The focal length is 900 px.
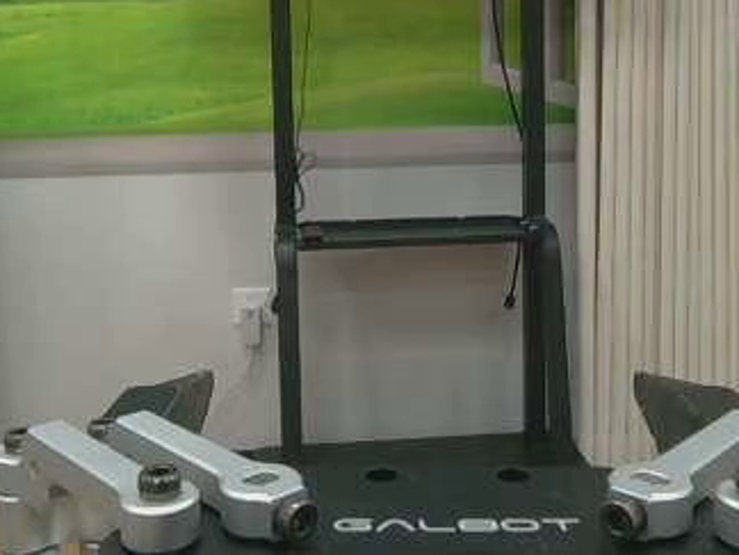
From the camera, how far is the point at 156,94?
1912 millimetres

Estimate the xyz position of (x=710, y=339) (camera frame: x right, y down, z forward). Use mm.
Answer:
(734, 131, 1926)

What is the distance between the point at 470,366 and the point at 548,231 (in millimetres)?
430

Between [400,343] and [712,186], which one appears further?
[400,343]

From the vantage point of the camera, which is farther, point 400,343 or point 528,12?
point 400,343

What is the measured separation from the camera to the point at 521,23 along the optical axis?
191.2 centimetres

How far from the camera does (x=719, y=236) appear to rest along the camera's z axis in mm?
1878

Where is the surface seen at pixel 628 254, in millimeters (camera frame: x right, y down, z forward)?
(548, -49, 1882)

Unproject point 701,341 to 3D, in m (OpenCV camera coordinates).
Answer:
(0.714, 0.136, 1.927)

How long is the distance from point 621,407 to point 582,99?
2.188 ft

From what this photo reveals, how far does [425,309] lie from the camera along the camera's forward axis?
2035mm

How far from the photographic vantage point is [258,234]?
198.8 centimetres

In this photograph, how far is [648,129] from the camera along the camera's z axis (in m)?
1.828

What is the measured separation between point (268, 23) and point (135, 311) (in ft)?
2.303

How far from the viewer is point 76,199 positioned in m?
1.954

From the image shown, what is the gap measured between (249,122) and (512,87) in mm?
582

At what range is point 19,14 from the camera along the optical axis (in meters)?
1.862

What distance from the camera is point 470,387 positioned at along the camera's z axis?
6.819ft

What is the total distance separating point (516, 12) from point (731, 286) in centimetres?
74.9

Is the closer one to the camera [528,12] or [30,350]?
[528,12]

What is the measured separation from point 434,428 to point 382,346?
23.1 cm
